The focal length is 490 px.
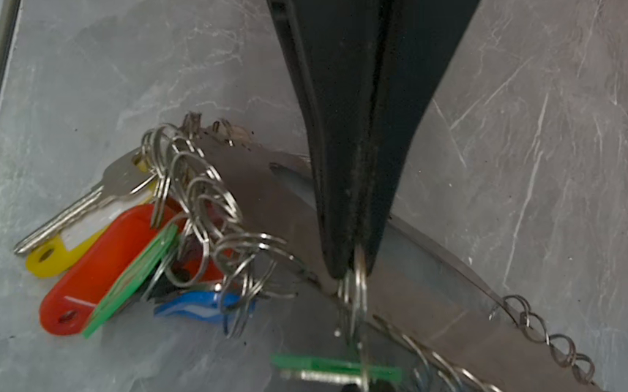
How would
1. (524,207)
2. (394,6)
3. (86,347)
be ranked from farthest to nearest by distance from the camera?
(524,207) > (86,347) > (394,6)

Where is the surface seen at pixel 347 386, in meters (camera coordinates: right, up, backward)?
(0.007, -0.032, -0.096)

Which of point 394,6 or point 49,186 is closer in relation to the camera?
point 394,6

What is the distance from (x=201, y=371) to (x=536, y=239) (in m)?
0.179

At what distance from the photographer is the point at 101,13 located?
0.674ft

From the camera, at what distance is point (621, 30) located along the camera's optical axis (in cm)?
34.5

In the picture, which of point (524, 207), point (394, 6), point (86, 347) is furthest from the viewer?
point (524, 207)

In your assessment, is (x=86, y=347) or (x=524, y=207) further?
(x=524, y=207)

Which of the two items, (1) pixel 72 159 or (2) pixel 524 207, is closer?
(1) pixel 72 159

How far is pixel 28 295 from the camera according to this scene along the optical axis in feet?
0.581

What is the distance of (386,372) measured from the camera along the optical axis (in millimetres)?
110

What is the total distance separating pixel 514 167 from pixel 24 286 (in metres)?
0.230

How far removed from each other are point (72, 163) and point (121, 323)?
56mm

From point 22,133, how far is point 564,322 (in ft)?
0.847

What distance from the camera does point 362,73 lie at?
0.089 m

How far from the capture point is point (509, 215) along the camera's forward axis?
26.0 centimetres

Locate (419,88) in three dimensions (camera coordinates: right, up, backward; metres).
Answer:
(0.021, 0.020, -0.092)

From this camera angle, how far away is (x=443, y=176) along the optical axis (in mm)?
249

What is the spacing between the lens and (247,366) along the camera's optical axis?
0.642ft

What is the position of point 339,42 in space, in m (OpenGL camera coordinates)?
(0.005, 0.026, -0.086)

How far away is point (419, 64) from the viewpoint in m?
0.090

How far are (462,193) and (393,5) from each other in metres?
0.179

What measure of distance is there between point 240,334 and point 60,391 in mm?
57
